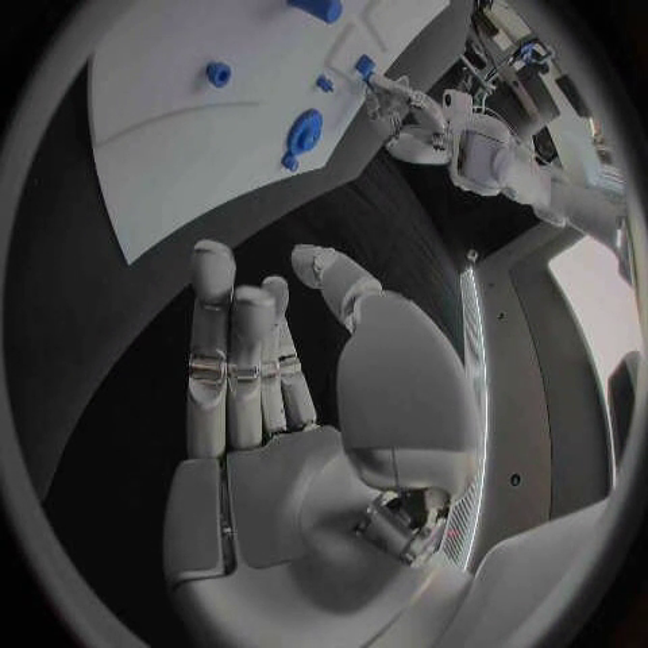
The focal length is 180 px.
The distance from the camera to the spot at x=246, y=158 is 173 mm.
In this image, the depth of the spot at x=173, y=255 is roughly 190 mm.
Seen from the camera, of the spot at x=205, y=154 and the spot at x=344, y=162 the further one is the spot at x=344, y=162.
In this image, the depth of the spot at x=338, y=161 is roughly 425 mm.
